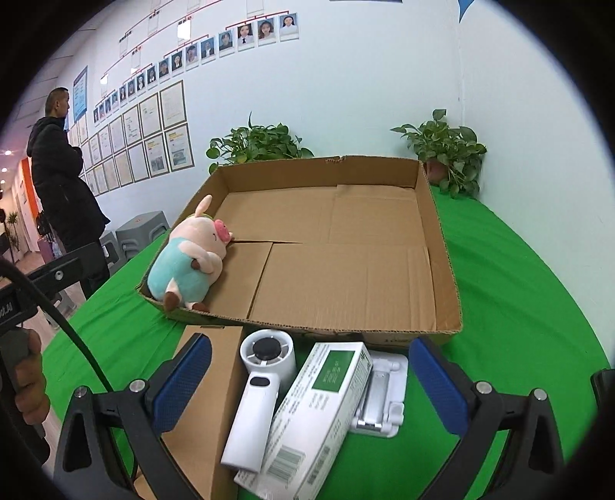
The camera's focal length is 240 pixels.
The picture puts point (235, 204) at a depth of 20.8 in.
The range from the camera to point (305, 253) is 16.0 in.
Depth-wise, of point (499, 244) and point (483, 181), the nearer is point (499, 244).
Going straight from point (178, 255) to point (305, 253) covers 8.3 in.
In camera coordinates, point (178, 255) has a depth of 12.7 in.
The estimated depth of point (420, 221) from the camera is 16.4 in.
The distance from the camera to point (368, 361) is 9.4 in.
